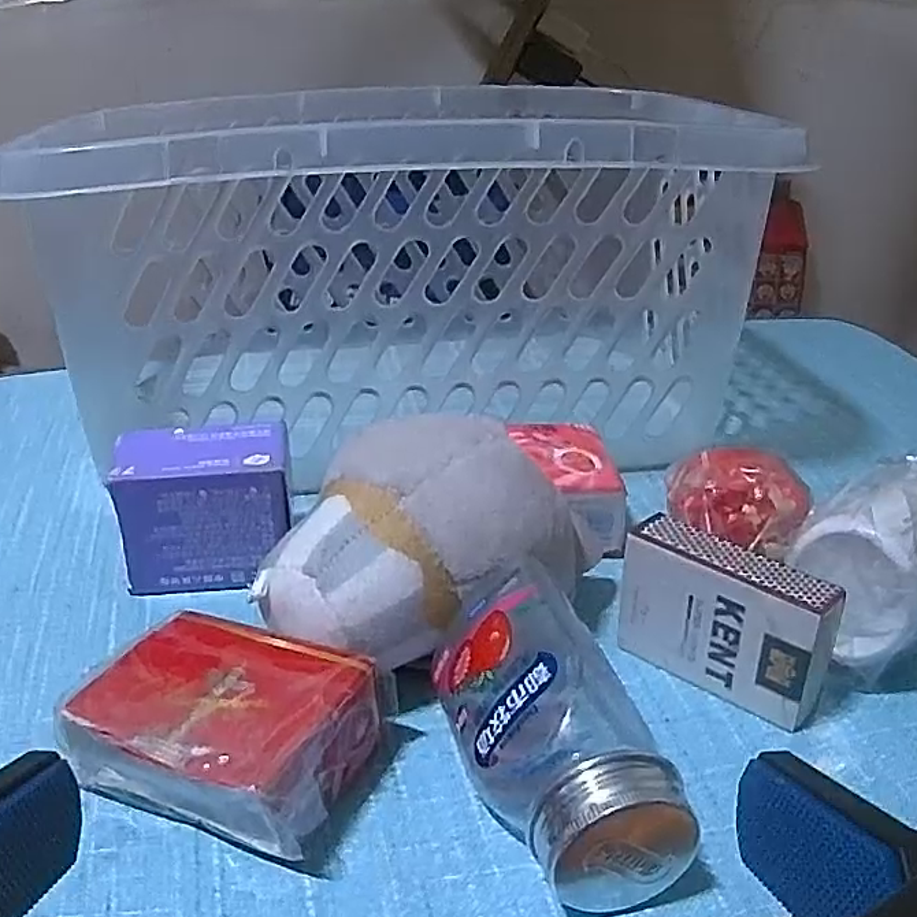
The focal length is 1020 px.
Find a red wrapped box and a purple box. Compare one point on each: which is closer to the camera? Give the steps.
Red wrapped box: pixel (223, 730), depth ≈ 21.0 cm
Purple box: pixel (203, 507), depth ≈ 29.0 cm
Comparison: 21.0 < 29.0
Closer to the camera: red wrapped box
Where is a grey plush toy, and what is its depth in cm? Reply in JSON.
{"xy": [422, 538], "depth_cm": 24.0}
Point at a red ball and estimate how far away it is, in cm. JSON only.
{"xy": [737, 497], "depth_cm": 29.1}
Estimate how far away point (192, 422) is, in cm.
33.8
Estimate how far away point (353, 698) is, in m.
0.222
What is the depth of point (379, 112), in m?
0.447
